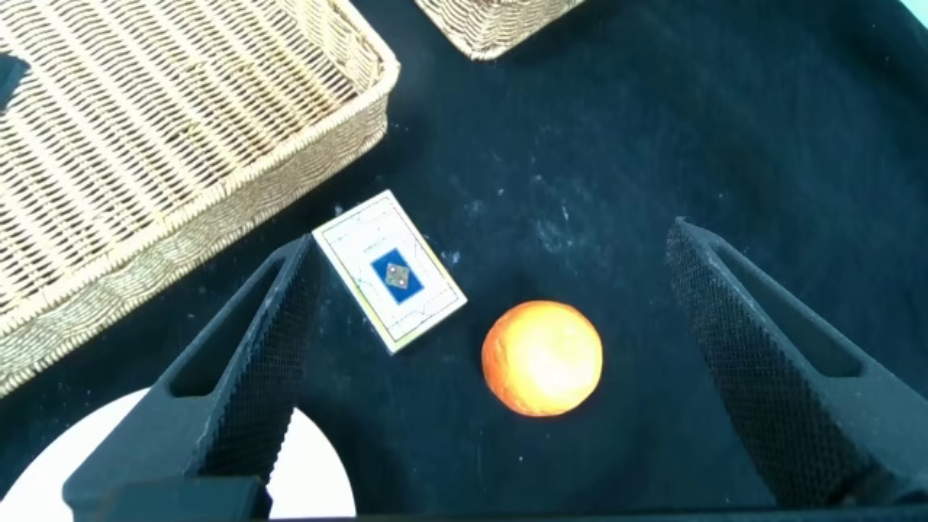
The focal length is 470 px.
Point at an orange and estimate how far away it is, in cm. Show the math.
Location: (543, 347)
Endpoints: (482, 358), (601, 358)
Apparent size = 601 - 482 = 119 px
Real size ≈ 7.0 cm
Distance from the camera = focal length * real size / apparent size = 470 * 7.0 / 119 = 27.6 cm
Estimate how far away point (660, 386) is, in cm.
34.1
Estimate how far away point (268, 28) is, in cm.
35.3
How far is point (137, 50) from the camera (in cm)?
32.6
